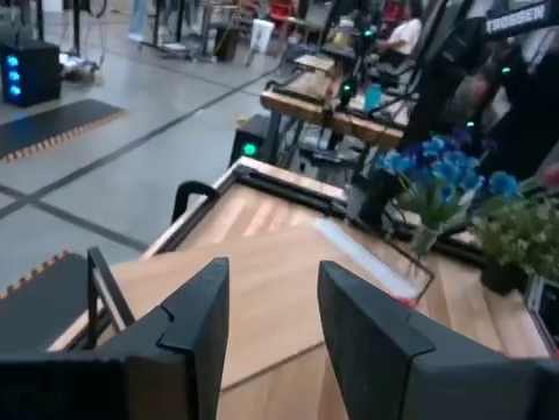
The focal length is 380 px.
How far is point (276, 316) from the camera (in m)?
0.44
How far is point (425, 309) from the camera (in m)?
0.74
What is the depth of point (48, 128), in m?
3.08
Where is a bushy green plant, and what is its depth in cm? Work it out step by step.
Location: (529, 233)
Edges: (529, 198), (529, 275)
Span in pixels = 275 - 198 = 77 px
Physical span ≈ 16.0 cm
Depth = focal length · physical span / span in pixels = 380 · 16.0 / 77 = 79.0 cm
